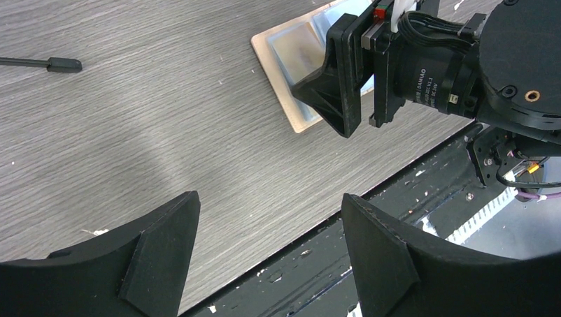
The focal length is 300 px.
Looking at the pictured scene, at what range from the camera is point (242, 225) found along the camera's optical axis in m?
0.290

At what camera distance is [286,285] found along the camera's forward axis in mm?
308

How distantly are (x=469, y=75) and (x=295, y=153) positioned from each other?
0.168 meters

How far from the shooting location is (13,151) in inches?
8.71

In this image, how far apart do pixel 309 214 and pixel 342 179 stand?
5.5 centimetres

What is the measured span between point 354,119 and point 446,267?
197 mm

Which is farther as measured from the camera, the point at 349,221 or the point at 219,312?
the point at 219,312

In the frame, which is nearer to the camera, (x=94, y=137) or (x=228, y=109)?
(x=94, y=137)

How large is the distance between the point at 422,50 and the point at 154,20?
21.7cm

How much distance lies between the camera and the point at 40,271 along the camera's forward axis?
48 millimetres

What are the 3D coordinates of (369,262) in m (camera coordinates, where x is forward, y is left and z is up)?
(0.109, -0.032, -0.037)

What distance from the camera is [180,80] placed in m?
0.268

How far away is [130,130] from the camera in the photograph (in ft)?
0.828

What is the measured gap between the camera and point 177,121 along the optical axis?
10.52 inches

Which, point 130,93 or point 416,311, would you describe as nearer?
point 416,311

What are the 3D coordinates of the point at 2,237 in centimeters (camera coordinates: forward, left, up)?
(21.9, 20.8, -5.9)

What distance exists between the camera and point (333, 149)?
33.0 cm

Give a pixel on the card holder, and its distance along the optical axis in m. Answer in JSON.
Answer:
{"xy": [275, 70], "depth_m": 0.301}
